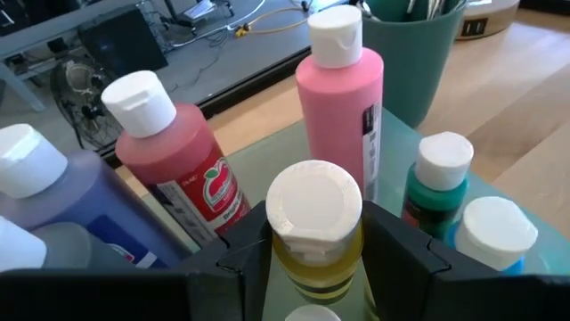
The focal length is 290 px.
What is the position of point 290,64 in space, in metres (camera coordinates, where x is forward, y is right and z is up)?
(0.421, 0.005, 0.144)

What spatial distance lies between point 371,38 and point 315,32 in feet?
0.38

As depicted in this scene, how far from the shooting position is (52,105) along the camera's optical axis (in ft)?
8.11

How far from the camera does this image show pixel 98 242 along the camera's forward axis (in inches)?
4.70

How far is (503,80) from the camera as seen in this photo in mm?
332

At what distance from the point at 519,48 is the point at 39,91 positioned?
346.0 cm

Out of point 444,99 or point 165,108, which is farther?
point 444,99

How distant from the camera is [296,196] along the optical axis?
0.08m

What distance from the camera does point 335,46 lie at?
0.14 m

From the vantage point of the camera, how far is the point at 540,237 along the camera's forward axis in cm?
15.0

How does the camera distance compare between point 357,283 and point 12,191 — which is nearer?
point 12,191

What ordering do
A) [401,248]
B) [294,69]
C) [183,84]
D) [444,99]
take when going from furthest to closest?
[183,84] → [294,69] → [444,99] → [401,248]

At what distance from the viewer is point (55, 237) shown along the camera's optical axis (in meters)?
0.12

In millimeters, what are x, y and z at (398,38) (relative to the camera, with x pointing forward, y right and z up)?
(222, 86, 96)

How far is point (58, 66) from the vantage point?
1518 mm

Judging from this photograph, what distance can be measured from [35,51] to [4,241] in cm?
325.5

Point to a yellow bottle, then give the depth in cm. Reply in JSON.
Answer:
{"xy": [317, 234], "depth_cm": 7.7}

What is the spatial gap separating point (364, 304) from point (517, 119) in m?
0.25
